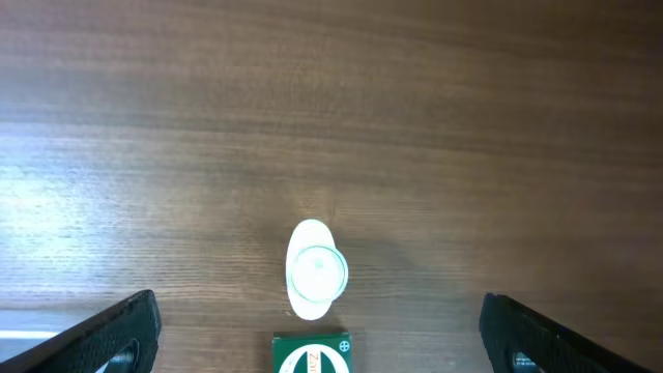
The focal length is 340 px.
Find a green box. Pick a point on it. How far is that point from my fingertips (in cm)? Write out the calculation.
Where the fingertips would meet: pixel (327, 308), depth ≈ 9.5 cm
Green box: pixel (314, 353), depth ≈ 26.3 cm
Ahead = object depth − fingertip depth = 26.3 − 9.5 = 16.8 cm
Right of the fingertips ≈ -1.1 cm
Down from the fingertips ≈ 9.8 cm
Straight-line distance = √(ahead² + right² + down²) = √(16.8² + (-1.1)² + 9.8²) = 19.5 cm
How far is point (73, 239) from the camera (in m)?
0.282
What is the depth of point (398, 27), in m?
0.363
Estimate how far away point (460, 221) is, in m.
0.326
